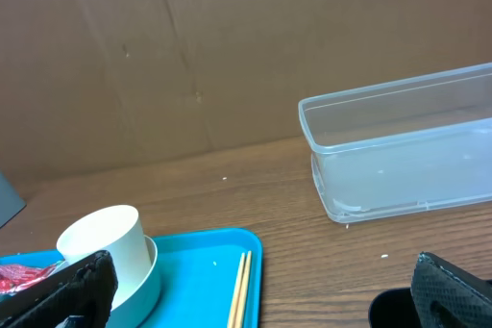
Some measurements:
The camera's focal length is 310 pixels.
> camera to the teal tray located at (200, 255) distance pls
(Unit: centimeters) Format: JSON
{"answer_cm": 37.3}
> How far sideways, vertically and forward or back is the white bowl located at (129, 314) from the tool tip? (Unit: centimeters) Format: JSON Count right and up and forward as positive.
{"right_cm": -12.3, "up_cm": -18.0, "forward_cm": 12.4}
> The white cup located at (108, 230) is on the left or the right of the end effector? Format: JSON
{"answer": "left"}
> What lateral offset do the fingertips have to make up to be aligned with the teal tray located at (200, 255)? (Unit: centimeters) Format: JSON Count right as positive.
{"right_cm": -7.6}
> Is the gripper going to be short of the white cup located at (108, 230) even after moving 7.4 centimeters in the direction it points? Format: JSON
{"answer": true}
